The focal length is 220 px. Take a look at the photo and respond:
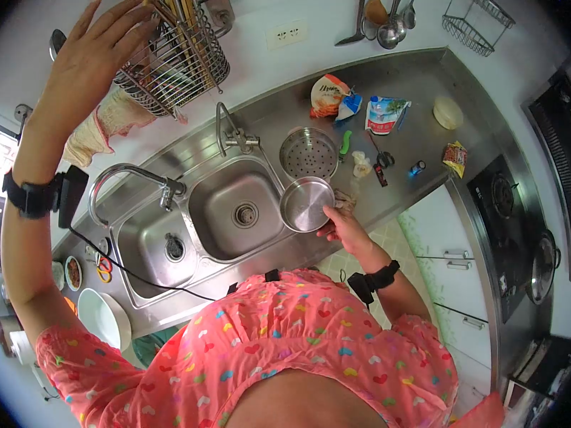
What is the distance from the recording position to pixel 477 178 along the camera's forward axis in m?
0.628

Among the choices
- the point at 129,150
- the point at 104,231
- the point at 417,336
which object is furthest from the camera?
the point at 104,231

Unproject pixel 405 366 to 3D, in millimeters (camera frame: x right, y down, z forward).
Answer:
(137, 172, 174)

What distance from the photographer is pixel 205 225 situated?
801mm

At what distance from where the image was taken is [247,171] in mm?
861

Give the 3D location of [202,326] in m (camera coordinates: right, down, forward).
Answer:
(-0.106, 0.148, 0.243)

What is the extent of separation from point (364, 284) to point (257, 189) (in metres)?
0.581

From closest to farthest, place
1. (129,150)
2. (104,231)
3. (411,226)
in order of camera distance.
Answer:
(129,150) < (104,231) < (411,226)

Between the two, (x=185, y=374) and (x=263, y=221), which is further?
(x=263, y=221)

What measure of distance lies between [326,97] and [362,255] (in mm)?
504

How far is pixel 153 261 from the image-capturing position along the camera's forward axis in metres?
0.836

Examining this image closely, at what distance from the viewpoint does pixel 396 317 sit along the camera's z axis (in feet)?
1.162

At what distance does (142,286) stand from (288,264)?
2.140ft

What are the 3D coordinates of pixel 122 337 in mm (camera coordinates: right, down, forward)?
(-596, 461, 541)

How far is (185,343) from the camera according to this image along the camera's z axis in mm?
229

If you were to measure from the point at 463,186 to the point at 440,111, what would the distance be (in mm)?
310

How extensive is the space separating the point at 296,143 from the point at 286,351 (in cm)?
59.7

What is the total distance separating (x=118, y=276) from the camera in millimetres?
664

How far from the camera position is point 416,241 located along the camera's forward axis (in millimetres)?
1121

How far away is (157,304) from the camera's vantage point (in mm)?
651

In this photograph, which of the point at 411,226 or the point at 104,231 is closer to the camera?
the point at 104,231

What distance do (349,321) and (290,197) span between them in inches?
13.31
